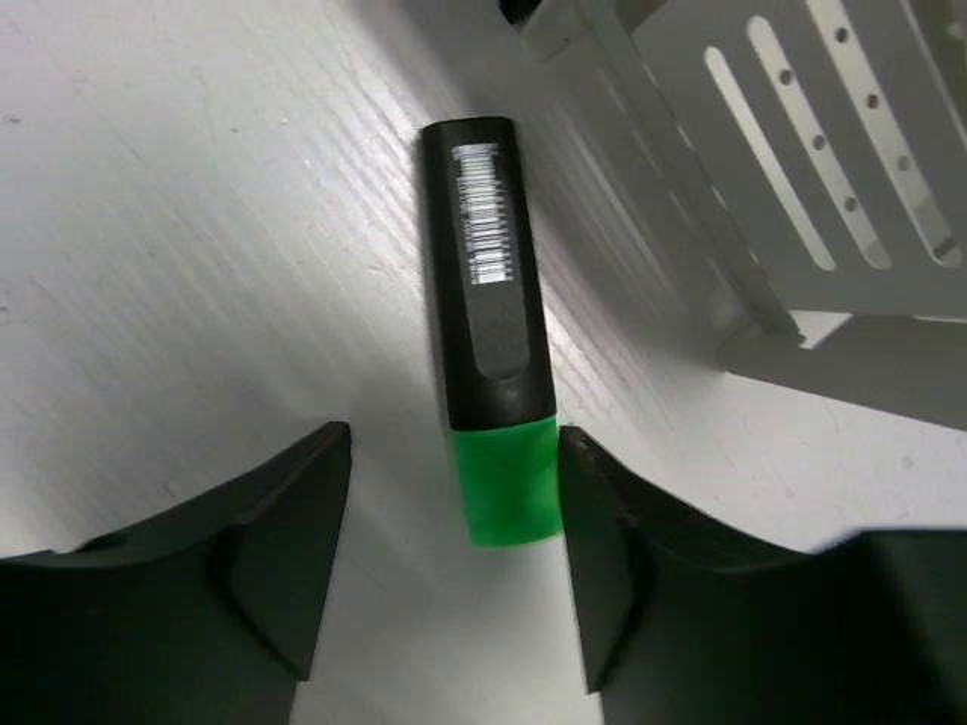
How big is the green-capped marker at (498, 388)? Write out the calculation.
Actual span ≈ 10.5 cm
Opposite edges: (469, 120), (516, 544)
Apparent span = √((516 − 469)² + (544 − 120)²) = 427 px
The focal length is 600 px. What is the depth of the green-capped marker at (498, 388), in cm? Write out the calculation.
Distance = focal length × actual span / apparent span = 600 × 10.5 / 427 = 14.8 cm
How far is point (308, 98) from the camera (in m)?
0.139
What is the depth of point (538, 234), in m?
0.155
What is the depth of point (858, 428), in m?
0.183
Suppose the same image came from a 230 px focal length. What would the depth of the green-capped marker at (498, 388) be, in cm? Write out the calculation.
Distance = focal length × actual span / apparent span = 230 × 10.5 / 427 = 5.7 cm
